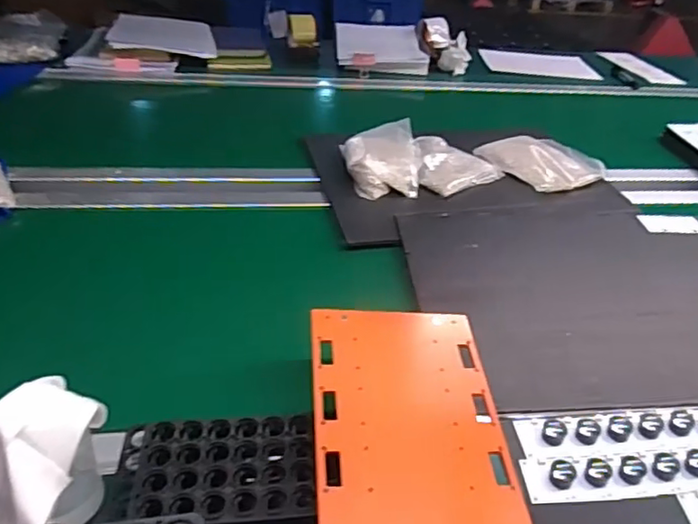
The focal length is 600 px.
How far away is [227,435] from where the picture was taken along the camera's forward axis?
52.8cm

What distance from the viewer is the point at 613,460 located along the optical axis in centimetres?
53.9

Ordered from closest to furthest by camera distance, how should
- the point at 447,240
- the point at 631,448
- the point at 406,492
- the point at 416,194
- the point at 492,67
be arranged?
the point at 406,492, the point at 631,448, the point at 447,240, the point at 416,194, the point at 492,67

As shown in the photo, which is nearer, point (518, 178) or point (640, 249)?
point (640, 249)

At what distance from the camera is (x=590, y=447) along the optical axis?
0.557 metres

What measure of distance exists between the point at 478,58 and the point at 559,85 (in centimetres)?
21.8

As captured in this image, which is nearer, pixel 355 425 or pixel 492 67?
pixel 355 425

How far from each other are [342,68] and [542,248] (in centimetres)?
80.0

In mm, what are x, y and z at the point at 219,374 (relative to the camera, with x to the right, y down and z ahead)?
(-184, 161, 871)

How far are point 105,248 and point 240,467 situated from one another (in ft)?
1.549

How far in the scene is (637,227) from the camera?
0.878 m

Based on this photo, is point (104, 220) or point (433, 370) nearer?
point (433, 370)

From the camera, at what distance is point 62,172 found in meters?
0.933

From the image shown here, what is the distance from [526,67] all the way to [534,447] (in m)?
1.234

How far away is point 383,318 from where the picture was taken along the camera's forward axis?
1.984ft

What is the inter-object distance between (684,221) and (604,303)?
270mm

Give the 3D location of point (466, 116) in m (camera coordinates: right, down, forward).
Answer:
(0.296, -0.366, 1.502)

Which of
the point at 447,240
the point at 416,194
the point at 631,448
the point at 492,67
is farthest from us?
the point at 492,67

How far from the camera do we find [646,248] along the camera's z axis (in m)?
0.827

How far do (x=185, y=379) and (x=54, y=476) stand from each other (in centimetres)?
45.4

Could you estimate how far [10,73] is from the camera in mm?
1249

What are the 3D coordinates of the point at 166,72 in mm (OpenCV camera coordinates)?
(-397, -414, 1329)

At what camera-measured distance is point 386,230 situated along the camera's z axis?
83.2cm
